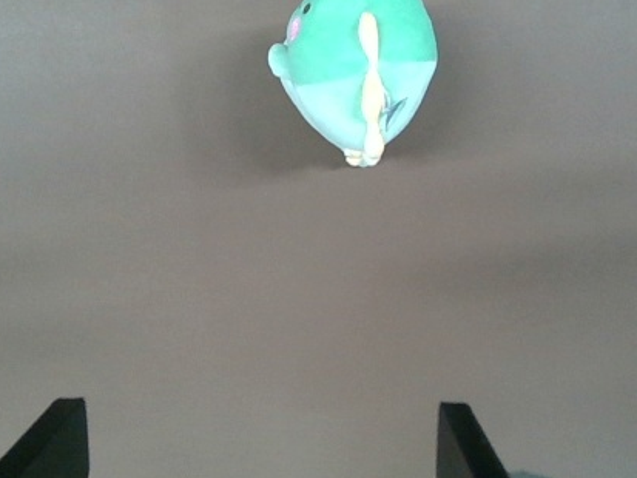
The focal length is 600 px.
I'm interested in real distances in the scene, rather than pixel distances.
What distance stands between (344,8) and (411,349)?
14.64 inches

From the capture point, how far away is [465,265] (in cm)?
60.3

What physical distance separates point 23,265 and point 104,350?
0.389 ft

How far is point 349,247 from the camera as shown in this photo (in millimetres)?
597

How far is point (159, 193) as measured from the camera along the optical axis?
0.579 m

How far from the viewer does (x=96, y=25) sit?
21.10 inches

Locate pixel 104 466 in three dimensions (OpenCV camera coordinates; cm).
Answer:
(-23.4, 24.7, 65.9)

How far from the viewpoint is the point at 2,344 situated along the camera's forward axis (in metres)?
0.620

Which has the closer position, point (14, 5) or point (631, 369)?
point (14, 5)

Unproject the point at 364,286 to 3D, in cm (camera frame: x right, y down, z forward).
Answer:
(4.6, 4.7, 60.8)

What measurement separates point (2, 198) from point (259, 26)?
0.304m

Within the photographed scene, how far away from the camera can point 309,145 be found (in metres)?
0.569

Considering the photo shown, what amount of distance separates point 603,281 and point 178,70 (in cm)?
46.9

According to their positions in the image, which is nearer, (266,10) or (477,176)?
(266,10)

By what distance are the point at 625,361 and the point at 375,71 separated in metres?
0.449

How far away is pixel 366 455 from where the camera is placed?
660 millimetres

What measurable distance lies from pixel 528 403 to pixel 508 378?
3.7 centimetres

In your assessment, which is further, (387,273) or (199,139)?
(387,273)

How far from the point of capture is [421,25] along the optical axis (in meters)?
0.385

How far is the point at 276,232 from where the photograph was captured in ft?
1.939

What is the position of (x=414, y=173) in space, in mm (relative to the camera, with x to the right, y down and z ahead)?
(92, -64, 578)
